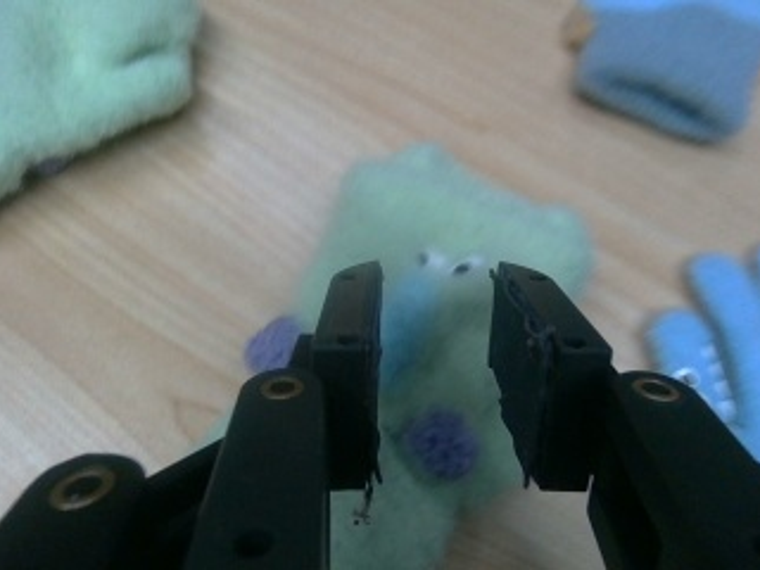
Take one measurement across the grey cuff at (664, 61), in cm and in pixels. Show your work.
Actual size ≈ 5.7 cm
Edge pixels: (591, 37), (751, 90)
Size in the image = sqrt((751 - 591)^2 + (90 - 37)^2) = 169 px
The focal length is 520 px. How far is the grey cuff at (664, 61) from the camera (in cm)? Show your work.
Depth = focal length * actual size / size in the image = 520 * 5.7 / 169 = 17.5 cm
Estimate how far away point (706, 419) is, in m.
0.063
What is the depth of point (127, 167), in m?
0.161
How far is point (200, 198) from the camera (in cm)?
15.9
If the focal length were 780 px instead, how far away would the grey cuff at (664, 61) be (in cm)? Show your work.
Depth = focal length * actual size / size in the image = 780 * 5.7 / 169 = 26.3 cm
